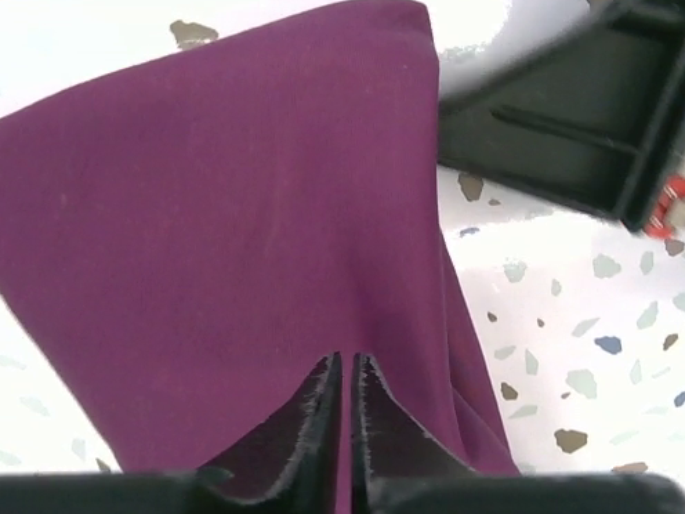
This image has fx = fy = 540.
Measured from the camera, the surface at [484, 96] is 7.1 in away.
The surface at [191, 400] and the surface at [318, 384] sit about 6.0 in from each other.
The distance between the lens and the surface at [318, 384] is 4.6 in.
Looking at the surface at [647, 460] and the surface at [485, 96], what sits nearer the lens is the surface at [485, 96].
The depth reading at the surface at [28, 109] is 8.3 in.
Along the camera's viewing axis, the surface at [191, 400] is 9.8 in out.
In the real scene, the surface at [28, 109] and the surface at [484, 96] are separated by 6.7 in, point to point.
